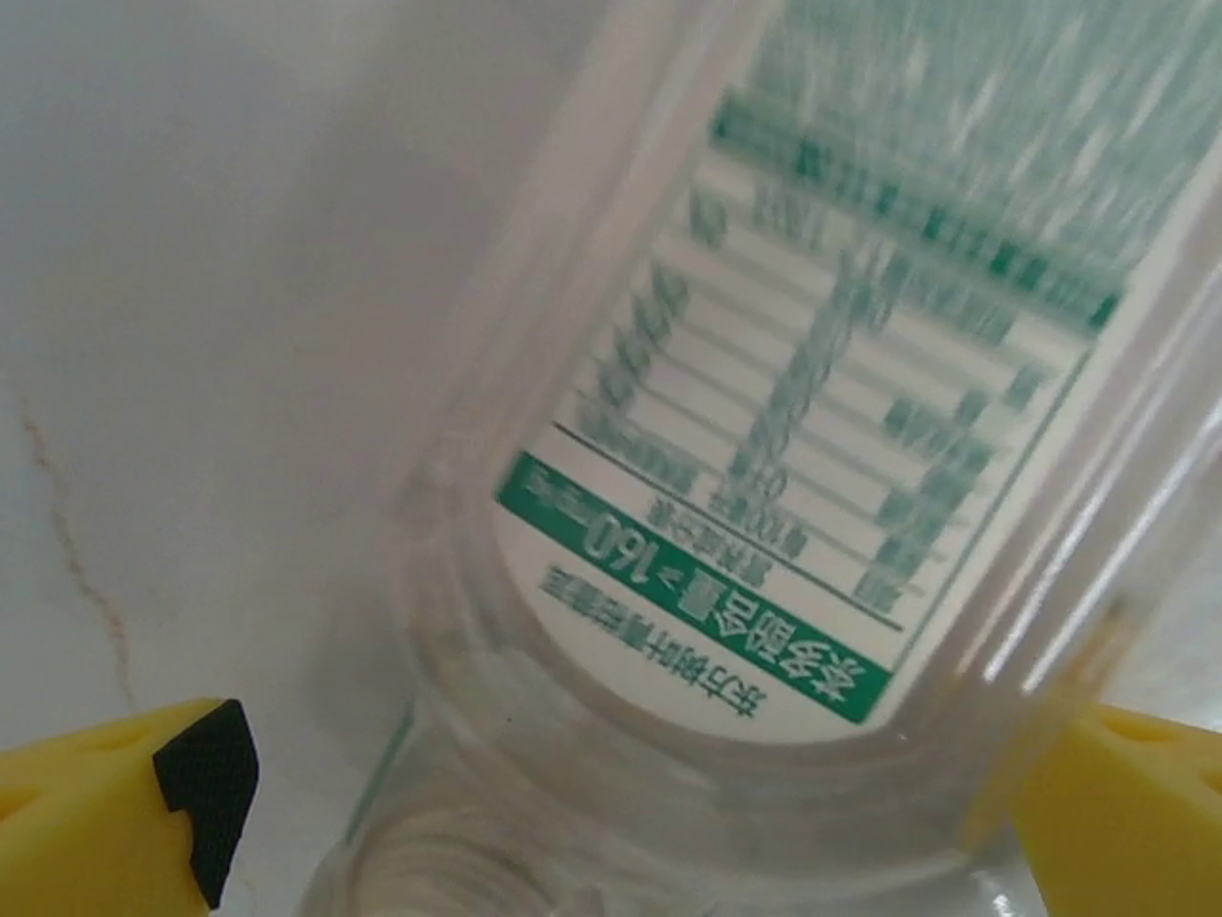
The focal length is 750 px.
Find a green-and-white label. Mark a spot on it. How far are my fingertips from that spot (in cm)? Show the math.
Where the fingertips would meet: at (624, 736), depth ≈ 9.4 cm
Green-and-white label: at (902, 266), depth ≈ 4.5 cm
Ahead = object depth - fingertip depth = 4.5 - 9.4 = -4.9 cm
Right of the fingertips ≈ 1.6 cm
Down from the fingertips ≈ -4.6 cm
Distance = sqrt(ahead^2 + right^2 + down^2) = sqrt((-4.9)^2 + 1.6^2 + (-4.6)^2) = 6.9 cm
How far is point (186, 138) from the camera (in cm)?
12.0
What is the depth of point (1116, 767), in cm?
7.3
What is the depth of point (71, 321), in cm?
12.8
